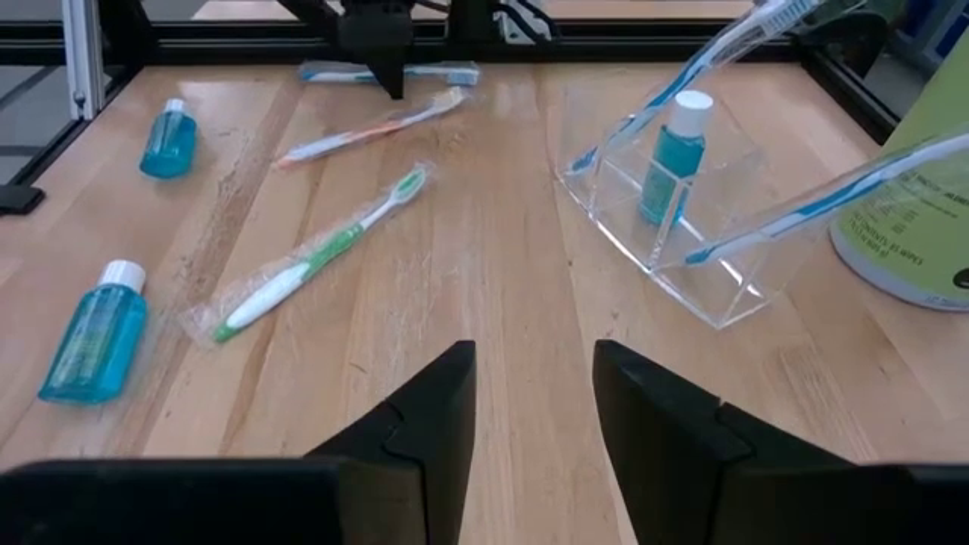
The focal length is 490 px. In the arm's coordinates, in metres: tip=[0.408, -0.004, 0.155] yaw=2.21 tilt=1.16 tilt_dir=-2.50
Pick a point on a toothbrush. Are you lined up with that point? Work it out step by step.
Toothbrush: at (294, 277)
Going straight down, the gripper lands: below the picture
Gap right in the picture ≈ -0.138 m
Gap up in the picture ≈ 0.160 m
Picture right, in the arm's axes = (cos(yaw), sin(yaw)) = (cos(2.21), sin(2.21)) = (-0.597, 0.803)
Picture up, in the arm's axes = (-sin(yaw), cos(yaw)) = (-0.803, -0.597)
Move = gap right · picture right + gap up · picture up = -0.138 · (-0.597, 0.803) + 0.160 · (-0.803, -0.597) = (-0.046, -0.206) m
New position = tip + move = (0.408, -0.004) + (-0.046, -0.206) = (0.362, -0.210) m
Distance to move = √((-0.046)² + (-0.206)²) = 0.211 m
Lined up (within 0.02 m)? 0.211 ≥ 0.02, so no
